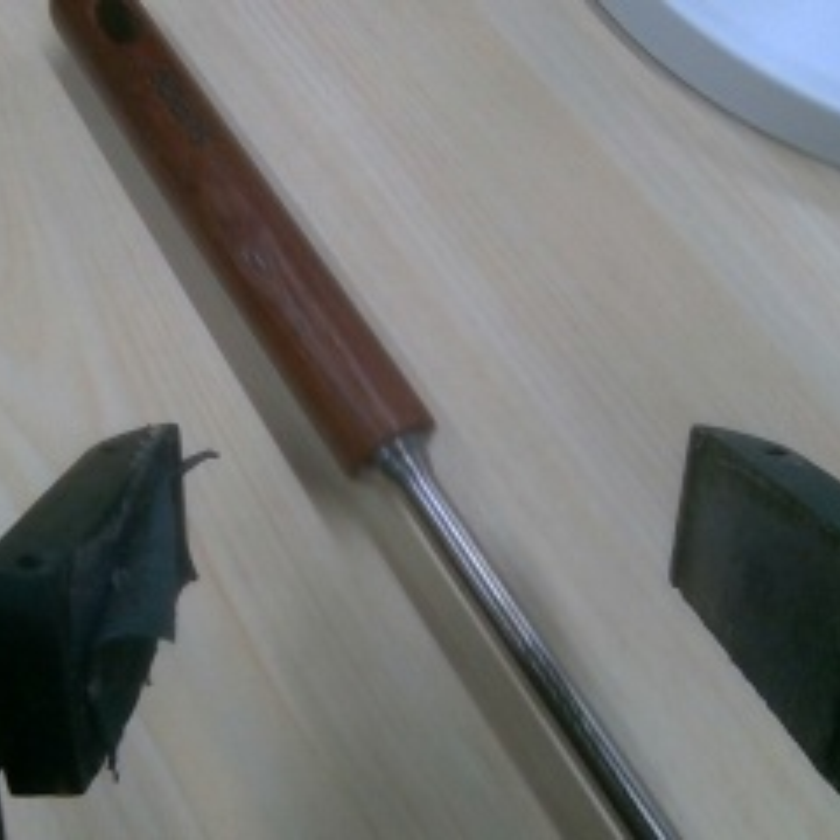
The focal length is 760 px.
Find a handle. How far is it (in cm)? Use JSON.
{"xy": [365, 411], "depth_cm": 12.3}
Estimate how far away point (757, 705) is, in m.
0.127
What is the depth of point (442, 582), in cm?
13.1
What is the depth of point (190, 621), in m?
0.125
